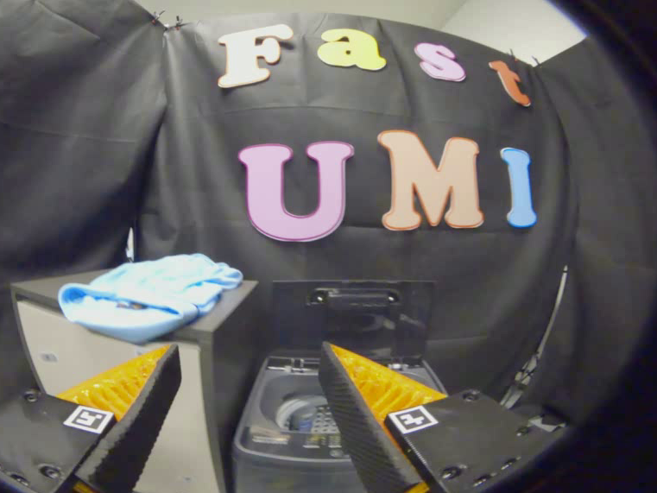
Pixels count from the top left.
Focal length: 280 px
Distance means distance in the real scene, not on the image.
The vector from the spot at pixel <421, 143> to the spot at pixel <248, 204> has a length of 53.0 centimetres.
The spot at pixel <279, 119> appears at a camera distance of 72.2 centimetres.
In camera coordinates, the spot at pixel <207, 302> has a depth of 30.8 centimetres.
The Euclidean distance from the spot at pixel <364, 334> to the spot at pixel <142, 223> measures 66.6 centimetres.
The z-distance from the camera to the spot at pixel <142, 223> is 65.8 centimetres.
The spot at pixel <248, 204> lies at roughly 74.0 centimetres from the camera.
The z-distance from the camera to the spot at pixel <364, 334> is 57.3 centimetres.
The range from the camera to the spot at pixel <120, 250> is 59.9 centimetres.
